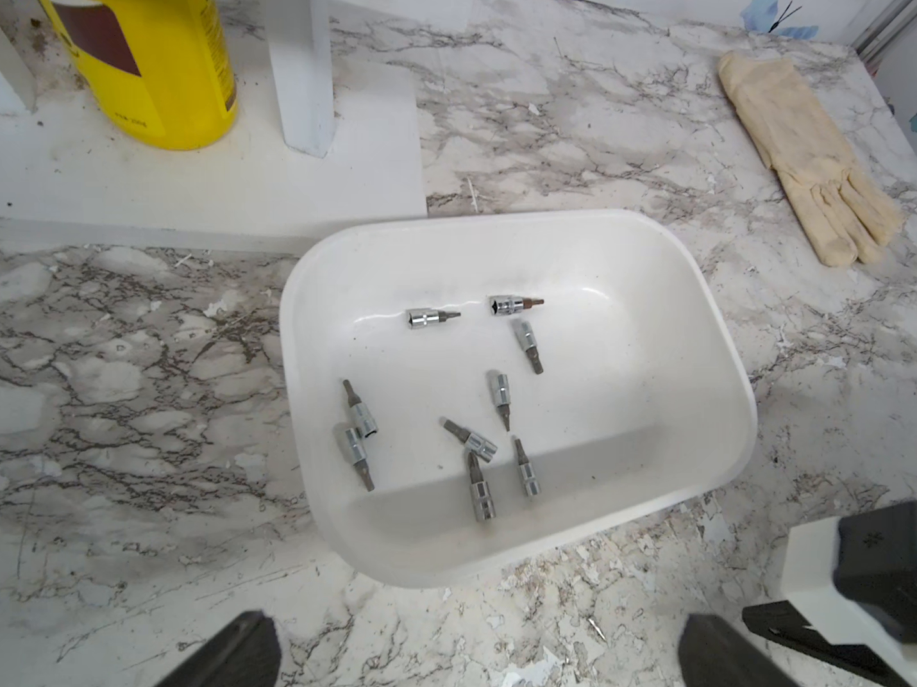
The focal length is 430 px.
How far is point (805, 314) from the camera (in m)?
0.382
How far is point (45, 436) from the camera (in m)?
0.208
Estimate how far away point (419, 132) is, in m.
0.331
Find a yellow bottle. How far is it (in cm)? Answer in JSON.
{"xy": [148, 49], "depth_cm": 20.0}
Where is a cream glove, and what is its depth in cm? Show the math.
Pixel: (849, 215)
Opposite edges: (759, 61), (875, 261)
Size in the image = √((875 − 759)² + (261 − 61)²) = 231 px
Actual size ≈ 23.3 cm
Distance = focal length × actual size / size in the image = 430 × 23.3 / 231 = 43.4 cm
